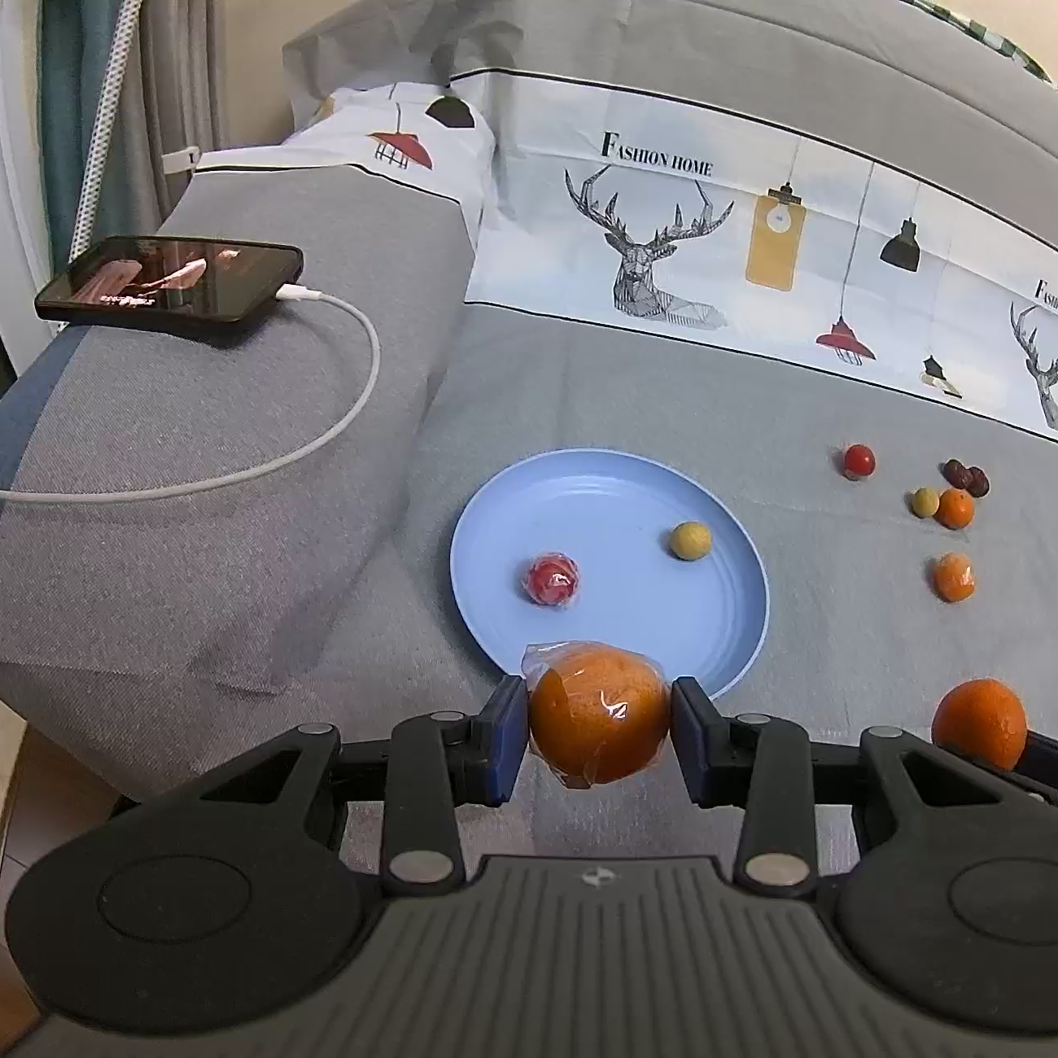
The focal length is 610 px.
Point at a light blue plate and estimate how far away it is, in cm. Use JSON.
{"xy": [622, 595], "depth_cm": 38.2}
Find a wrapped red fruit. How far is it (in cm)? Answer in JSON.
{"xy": [553, 579], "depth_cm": 35.3}
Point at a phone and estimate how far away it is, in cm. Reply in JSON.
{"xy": [170, 279], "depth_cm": 23.4}
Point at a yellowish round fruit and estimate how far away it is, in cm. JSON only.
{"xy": [691, 539], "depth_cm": 40.0}
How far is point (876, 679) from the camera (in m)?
0.384
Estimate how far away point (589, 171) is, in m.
0.578
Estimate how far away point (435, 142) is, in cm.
46.3
